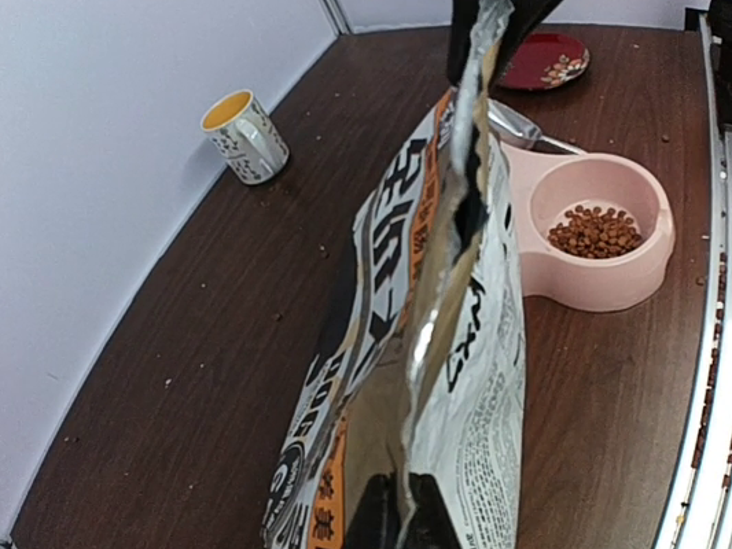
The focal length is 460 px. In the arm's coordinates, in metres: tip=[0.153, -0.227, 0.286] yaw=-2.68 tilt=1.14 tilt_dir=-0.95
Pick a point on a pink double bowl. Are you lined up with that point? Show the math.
Pink double bowl: pixel (547, 184)
Going straight down, the gripper lands at: (461, 524)
Offset right in the image ≈ 0.076 m
Offset up in the image ≈ 0.312 m
Image right, in the arm's axes = (cos(yaw), sin(yaw)) = (cos(-2.68), sin(-2.68)) = (-0.895, -0.445)
Image up, in the arm's axes = (-sin(yaw), cos(yaw)) = (0.445, -0.895)
Move = offset right × image right + offset up × image up = 0.076 × (-0.895, -0.445) + 0.312 × (0.445, -0.895) = (0.071, -0.313) m
Target = tip + move = (0.153, -0.227) + (0.071, -0.313) = (0.224, -0.540) m
Distance to move = √(0.071² + (-0.313)²) = 0.321 m
Lined up (within 0.02 m)? 0.321 ≥ 0.02, so no
